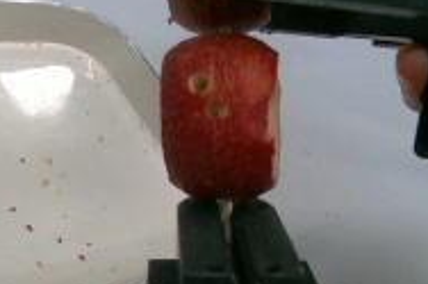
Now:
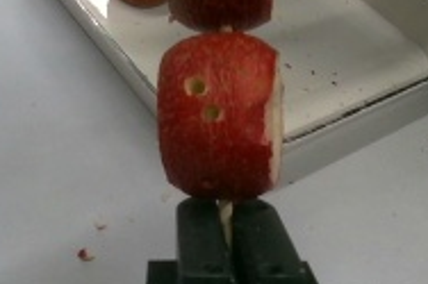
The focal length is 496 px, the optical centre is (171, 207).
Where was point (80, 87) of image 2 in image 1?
out of view
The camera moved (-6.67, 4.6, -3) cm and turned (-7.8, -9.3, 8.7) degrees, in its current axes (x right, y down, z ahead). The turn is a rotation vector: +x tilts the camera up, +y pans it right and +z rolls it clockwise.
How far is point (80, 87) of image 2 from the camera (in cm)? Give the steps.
In image 1: out of view, so can't triangulate
Depth by eye ≈ 17.7 cm
